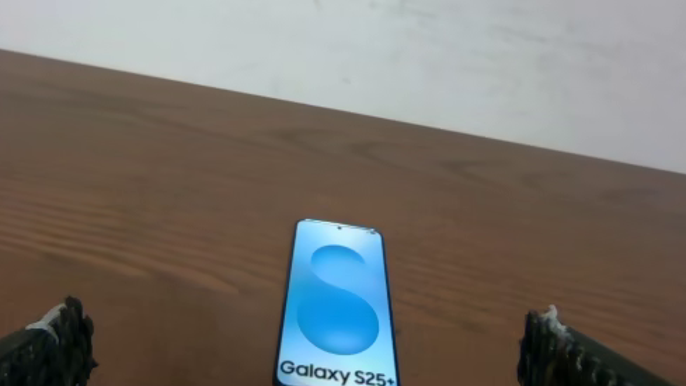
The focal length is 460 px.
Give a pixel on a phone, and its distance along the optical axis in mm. (338, 312), 311 mm
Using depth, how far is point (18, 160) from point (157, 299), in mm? 215
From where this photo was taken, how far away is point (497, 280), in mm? 389
